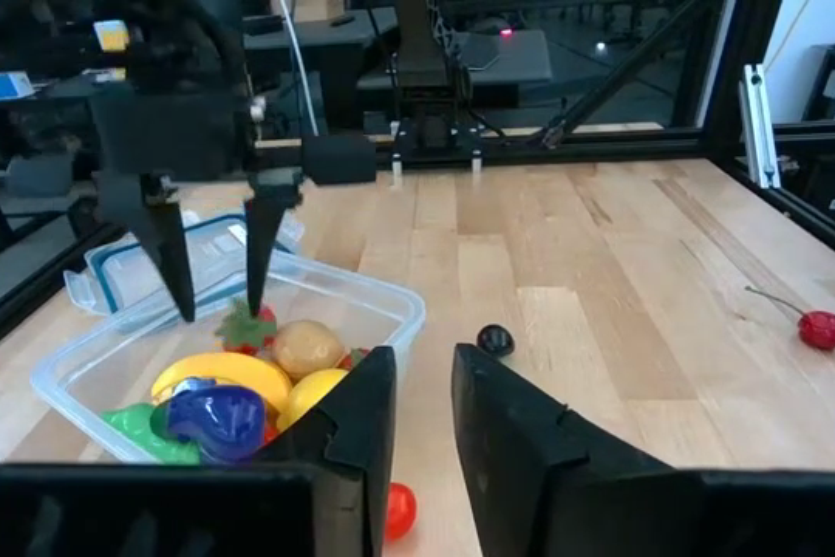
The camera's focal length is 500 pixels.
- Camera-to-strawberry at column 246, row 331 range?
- 32.5 cm.
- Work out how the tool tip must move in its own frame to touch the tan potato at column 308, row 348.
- Left: 5.7 cm; down: 9.3 cm; forward: 19.0 cm.
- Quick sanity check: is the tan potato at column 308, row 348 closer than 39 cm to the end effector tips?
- Yes.
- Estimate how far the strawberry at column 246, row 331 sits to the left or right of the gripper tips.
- Left: 9.7 cm.
